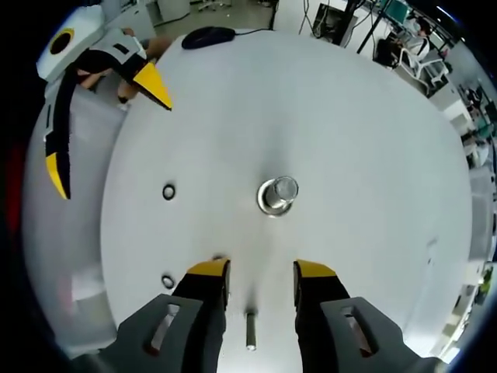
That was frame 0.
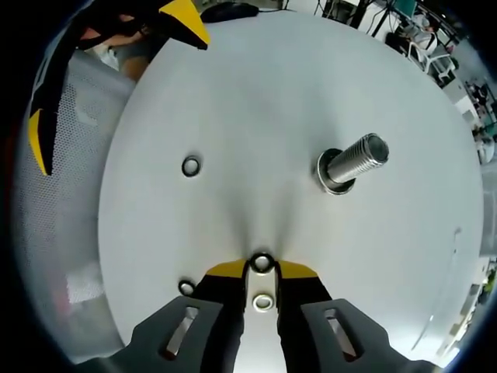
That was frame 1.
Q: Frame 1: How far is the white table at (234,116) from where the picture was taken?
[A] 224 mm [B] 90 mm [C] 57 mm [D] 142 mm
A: D
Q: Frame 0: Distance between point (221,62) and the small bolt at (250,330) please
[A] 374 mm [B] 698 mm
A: A
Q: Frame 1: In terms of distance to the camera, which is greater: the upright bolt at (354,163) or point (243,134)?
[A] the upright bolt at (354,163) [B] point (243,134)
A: B
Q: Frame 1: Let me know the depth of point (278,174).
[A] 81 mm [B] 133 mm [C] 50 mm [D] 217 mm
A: B
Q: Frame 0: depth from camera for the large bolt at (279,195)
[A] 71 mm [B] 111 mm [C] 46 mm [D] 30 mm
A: B
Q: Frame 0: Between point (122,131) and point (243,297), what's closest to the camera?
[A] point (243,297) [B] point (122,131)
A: A
